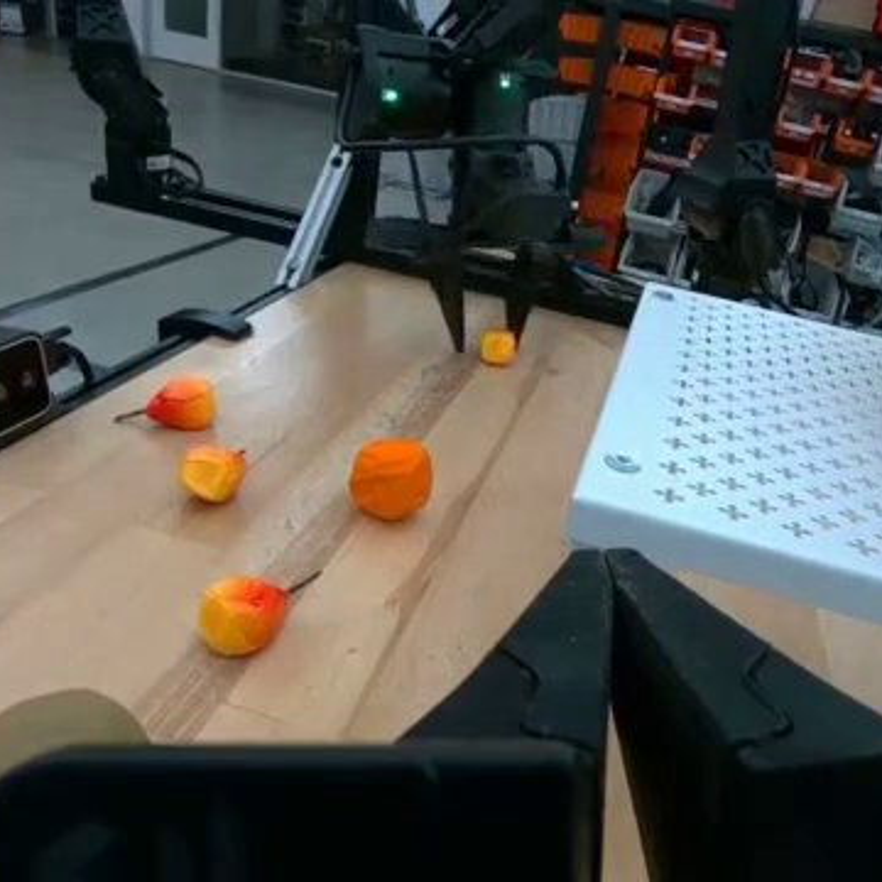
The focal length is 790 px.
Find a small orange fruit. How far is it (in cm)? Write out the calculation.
Position in the image: (390, 474)
Opposite edges: (351, 480), (432, 480)
Size in the image = 432 - 351 = 81 px
Physical size ≈ 4.0 cm
Distance from the camera = focal length × physical size / size in the image = 790 × 4.0 / 81 = 39.0 cm
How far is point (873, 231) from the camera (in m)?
2.26
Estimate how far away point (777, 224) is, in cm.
70.4
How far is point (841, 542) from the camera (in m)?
0.19
